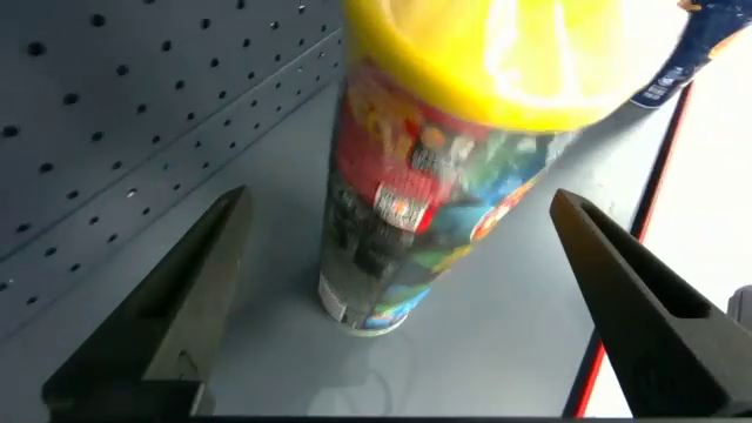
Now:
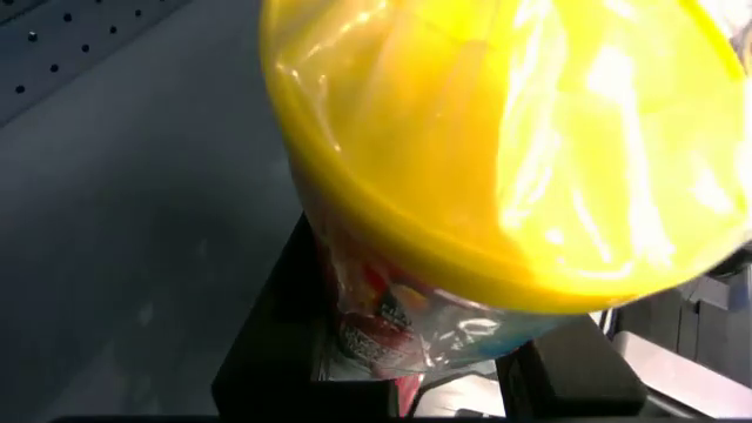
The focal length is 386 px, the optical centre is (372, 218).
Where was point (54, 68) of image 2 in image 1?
[234, 146]
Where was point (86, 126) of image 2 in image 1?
[257, 201]
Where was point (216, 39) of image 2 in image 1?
hidden
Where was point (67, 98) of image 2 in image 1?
[240, 172]
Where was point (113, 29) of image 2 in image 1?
[278, 108]
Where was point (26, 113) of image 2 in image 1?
[207, 186]
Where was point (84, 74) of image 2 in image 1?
[252, 149]
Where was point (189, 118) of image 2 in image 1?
hidden
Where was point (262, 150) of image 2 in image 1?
hidden
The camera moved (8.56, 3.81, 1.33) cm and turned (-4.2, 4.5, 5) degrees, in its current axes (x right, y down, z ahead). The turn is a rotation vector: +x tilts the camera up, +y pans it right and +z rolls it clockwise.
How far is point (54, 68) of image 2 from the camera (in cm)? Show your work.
In image 1: (234, 146)
Lens distortion: small
Corrected for the turn = (234, 146) rotated by (4.2, -4.5, -5) degrees = (189, 128)
Parallax in x = 189 - 54 = 135 px
Pixels from centre = 189 - 372 = -183 px
Depth = (focal length * move right - pixels from centre * move ahead) / parallax = (386 * 8.56 - (-183) * 1.33) / 135 = (3304.16 - (-243.39)) / 135 = 3547.55 / 135 = 26.3 cm
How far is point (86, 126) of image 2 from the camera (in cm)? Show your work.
In image 1: (257, 201)
Lens distortion: small
Corrected for the turn = (257, 201) rotated by (4.2, -4.5, -5) degrees = (220, 183)
Parallax in x = 220 - 86 = 134 px
Pixels from centre = 220 - 372 = -152 px
Depth = (focal length * move right - pixels from centre * move ahead) / parallax = (386 * 8.56 - (-152) * 1.33) / 134 = (3304.16 - (-202.16)) / 134 = 3506.32 / 134 = 26.2 cm
